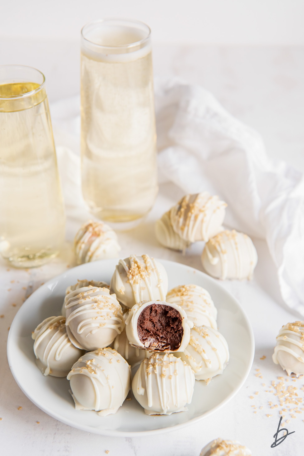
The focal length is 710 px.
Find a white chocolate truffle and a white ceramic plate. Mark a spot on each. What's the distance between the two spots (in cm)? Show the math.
White chocolate truffle: at (99, 381), depth ~ 41.6 cm
White ceramic plate: at (131, 409), depth ~ 42.8 cm
Offset across the image ~ 2.6 cm
Depth offset = 42.8 - 41.6 = 1.2 cm
Total distance = sqrt(offset across the image**2 + depth offset**2) = sqrt(2.6**2 + 1.2**2) = 2.9 cm
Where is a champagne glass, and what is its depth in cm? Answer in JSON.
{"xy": [117, 119], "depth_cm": 54.2}
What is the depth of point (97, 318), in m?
0.436
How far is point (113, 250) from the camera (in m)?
0.554
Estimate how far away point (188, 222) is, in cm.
55.6
